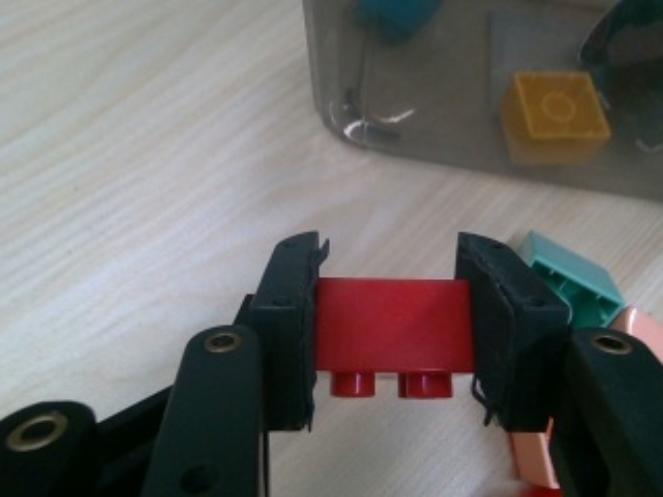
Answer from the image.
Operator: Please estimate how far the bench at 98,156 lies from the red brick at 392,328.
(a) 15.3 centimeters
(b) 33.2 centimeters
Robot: a
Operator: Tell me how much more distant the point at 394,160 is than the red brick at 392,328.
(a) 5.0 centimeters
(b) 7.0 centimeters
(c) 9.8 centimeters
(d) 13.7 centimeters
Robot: c
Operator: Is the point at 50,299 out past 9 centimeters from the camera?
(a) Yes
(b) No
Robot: a
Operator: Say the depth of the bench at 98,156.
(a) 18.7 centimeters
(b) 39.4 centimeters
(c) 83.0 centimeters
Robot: a
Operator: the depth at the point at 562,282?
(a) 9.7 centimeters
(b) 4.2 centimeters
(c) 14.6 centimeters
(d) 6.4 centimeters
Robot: c
